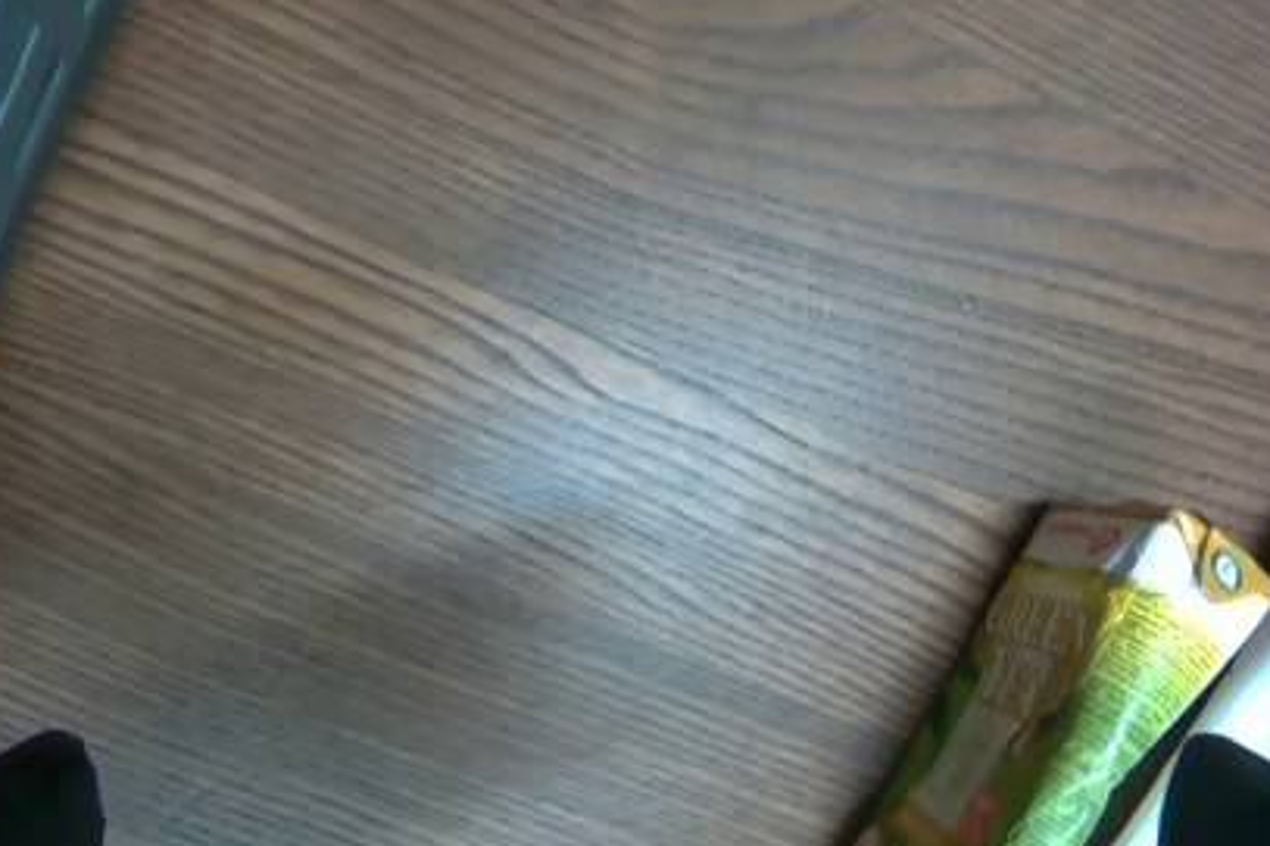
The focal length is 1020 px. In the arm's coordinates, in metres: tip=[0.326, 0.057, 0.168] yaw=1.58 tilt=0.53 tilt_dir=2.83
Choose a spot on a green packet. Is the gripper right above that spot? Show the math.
Green packet: at (1131, 600)
Where the gripper would land: (486, 588)
Offset right in the image ~ 0.151 m
Offset up in the image ~ 0.002 m
Image right, in the arm's axes = (cos(yaw), sin(yaw)) = (cos(1.58), sin(1.58)) = (-0.009, 1.000)
Image up, in the arm's axes = (-sin(yaw), cos(yaw)) = (-1.000, -0.009)
Move = offset right * image right + offset up * image up = 0.151 * (-0.009, 1.000) + 0.002 * (-1.000, -0.009) = (-0.003, 0.151) m
Target = tip + move = (0.326, 0.057) + (-0.003, 0.151) = (0.323, 0.208) m
Length of the move = sqrt((-0.003)**2 + 0.151**2) = 0.151 m
Lined up (within 0.02 m)? 0.151 >= 0.02, so no
